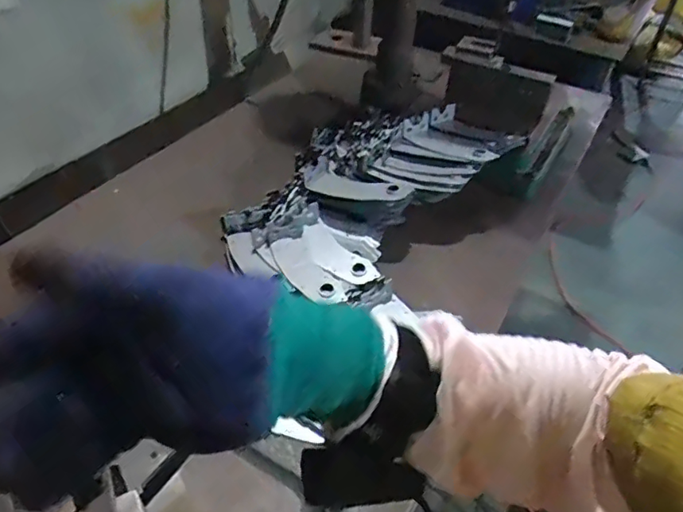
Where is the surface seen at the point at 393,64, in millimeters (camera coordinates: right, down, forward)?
(113, -417, 1206)

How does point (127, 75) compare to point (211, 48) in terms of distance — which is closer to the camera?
point (127, 75)

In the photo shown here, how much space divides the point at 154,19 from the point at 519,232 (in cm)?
113.6

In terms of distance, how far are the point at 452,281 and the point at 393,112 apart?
468 mm

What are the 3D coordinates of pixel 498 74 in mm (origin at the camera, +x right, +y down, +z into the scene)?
(324, -374, 1138)

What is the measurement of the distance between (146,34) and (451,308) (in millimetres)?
1156

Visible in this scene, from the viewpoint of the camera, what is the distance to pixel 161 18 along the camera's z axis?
1.54m

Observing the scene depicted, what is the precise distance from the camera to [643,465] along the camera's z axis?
0.924ft

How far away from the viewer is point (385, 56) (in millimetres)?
1232

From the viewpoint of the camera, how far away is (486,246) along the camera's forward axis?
108.5 cm

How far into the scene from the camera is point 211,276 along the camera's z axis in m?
0.23

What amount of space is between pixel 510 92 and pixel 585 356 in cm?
93.8

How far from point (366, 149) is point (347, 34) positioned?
0.73m

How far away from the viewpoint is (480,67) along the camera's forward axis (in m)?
1.16

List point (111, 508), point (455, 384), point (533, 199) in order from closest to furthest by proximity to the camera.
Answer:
point (455, 384), point (111, 508), point (533, 199)

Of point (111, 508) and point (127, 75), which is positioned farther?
point (127, 75)

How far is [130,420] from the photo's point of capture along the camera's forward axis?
0.27 m

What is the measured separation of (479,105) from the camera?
1262 mm

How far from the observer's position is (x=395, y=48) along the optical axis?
1.19m

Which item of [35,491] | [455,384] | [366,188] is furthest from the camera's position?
[366,188]

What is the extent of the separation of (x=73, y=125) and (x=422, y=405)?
1.40 m

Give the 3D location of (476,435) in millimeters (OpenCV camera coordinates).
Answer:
(78, 103, 317)

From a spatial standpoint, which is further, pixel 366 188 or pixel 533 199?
pixel 533 199
